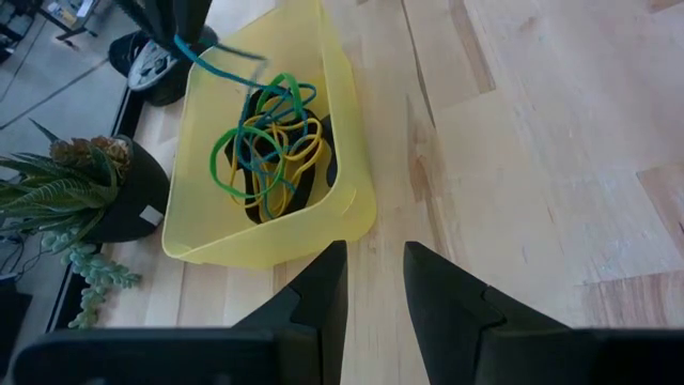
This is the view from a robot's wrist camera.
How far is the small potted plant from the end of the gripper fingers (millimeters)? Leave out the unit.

250

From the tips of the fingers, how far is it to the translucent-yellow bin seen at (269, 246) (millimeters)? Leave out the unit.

111

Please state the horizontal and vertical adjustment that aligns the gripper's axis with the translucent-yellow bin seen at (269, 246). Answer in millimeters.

55 left and 43 down

